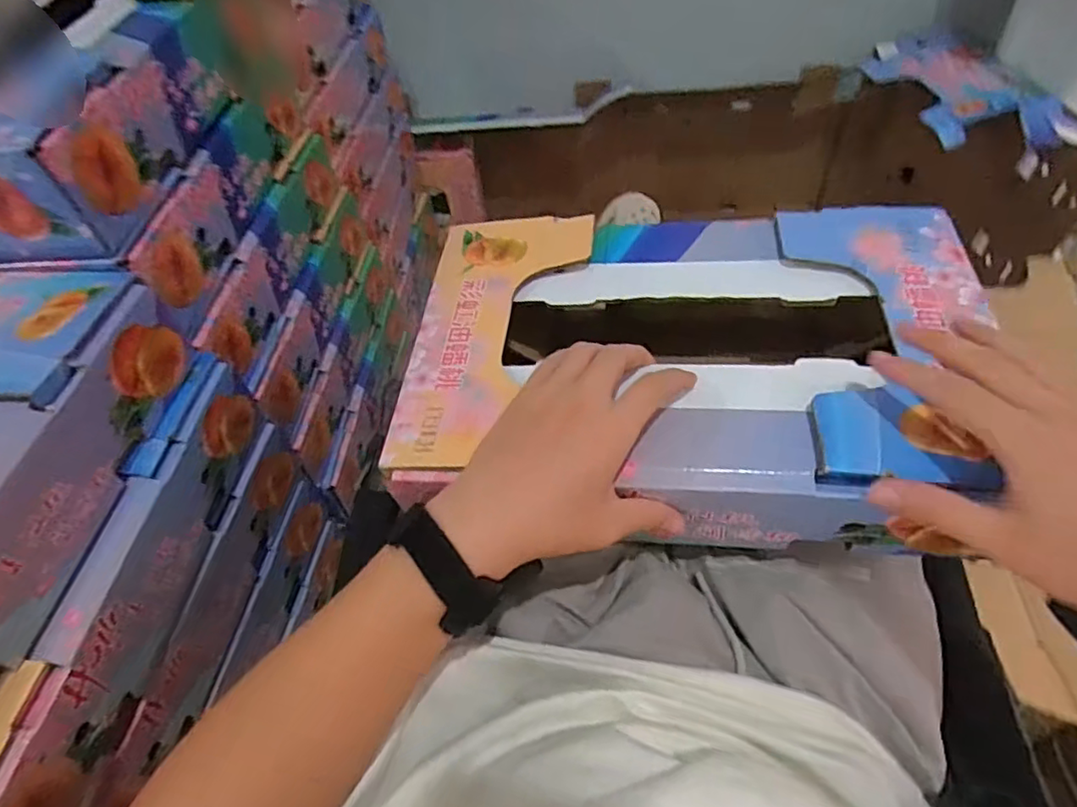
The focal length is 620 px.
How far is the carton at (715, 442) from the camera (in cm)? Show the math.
Edge pixels: (387, 489), (1001, 473)
Real span ≈ 46.7 cm
Apparent span = √((1001 - 387)² + (489 - 473)²) = 614 px
Depth = focal length × real span / apparent span = 620 × 46.7 / 614 = 47.2 cm
